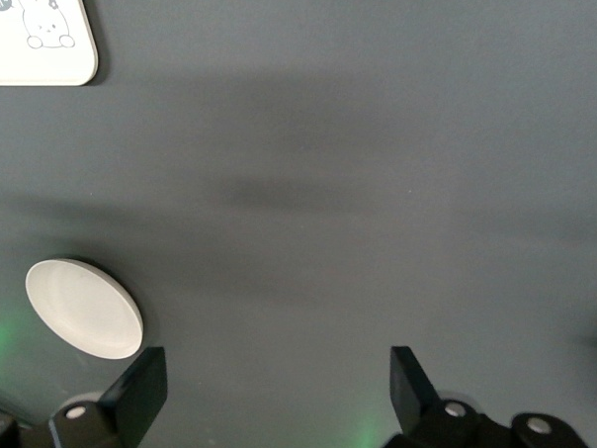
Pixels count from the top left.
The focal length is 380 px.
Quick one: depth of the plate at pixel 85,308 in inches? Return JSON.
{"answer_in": 24.0}
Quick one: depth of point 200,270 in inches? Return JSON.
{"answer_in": 20.2}
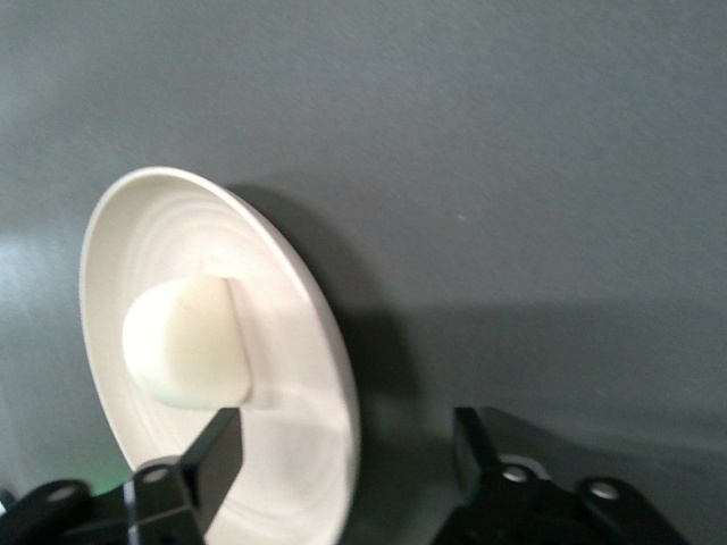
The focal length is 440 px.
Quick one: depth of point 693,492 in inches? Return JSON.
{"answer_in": 4.8}
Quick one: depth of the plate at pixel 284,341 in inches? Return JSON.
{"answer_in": 7.6}
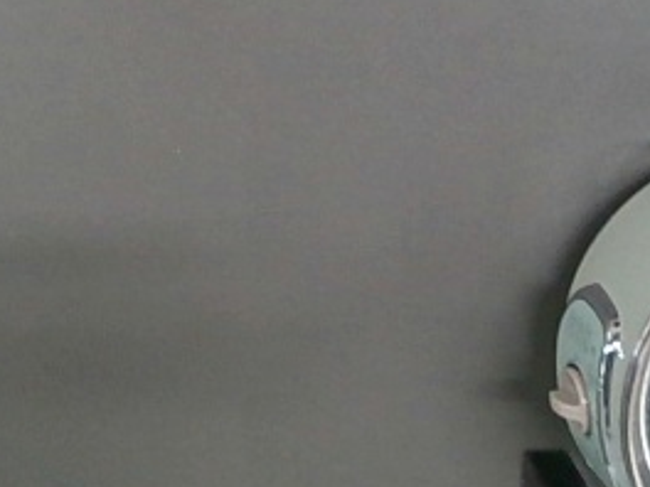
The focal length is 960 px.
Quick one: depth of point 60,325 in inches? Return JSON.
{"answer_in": 25.3}
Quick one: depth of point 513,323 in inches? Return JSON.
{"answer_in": 25.6}
